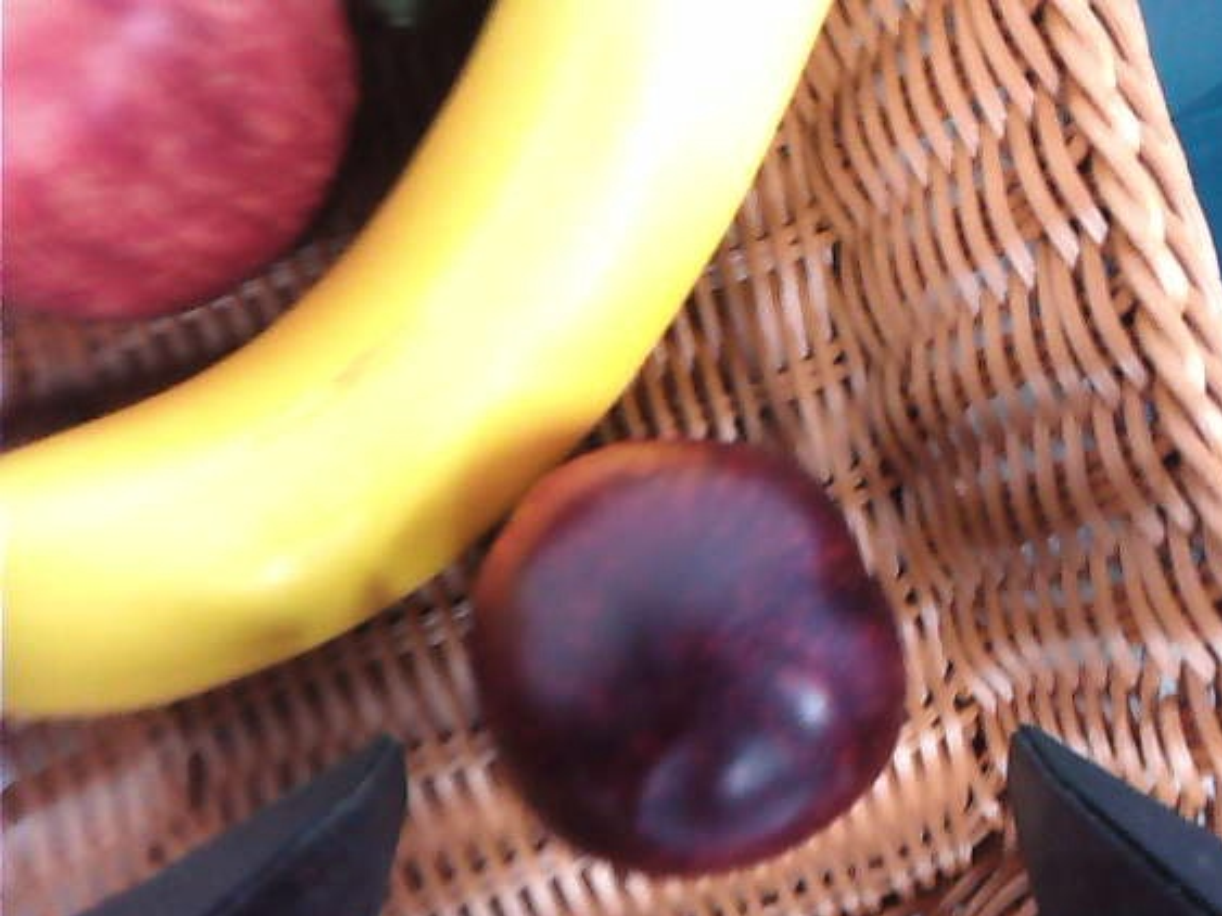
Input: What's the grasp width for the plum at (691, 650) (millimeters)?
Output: 54 mm wide.
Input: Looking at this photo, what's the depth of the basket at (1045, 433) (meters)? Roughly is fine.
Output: Somewhere near 0.15 m.
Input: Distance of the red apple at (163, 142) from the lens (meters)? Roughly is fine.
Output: Estimated at 0.11 m.
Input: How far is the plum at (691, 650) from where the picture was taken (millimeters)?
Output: 114 mm, roughly.
